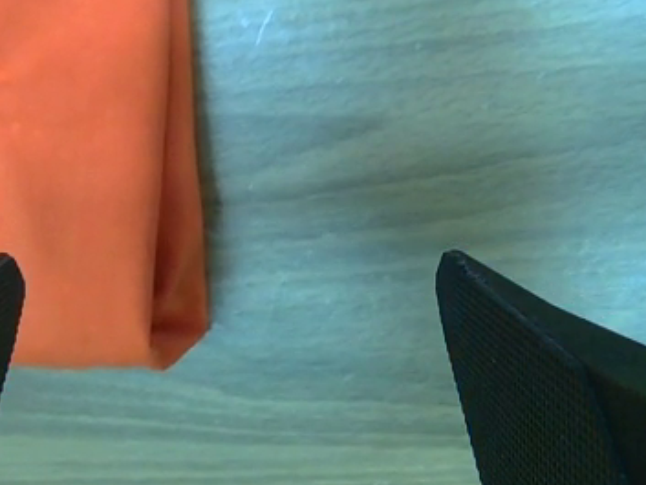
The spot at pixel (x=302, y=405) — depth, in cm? 23.0 cm.
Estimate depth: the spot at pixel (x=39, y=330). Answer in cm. 21.5 cm.
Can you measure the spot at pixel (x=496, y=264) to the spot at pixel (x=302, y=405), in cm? 7.4 cm.
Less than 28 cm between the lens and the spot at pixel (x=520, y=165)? Yes.
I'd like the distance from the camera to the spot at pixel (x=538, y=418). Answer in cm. 10.3 cm.
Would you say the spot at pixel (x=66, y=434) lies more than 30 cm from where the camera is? No.
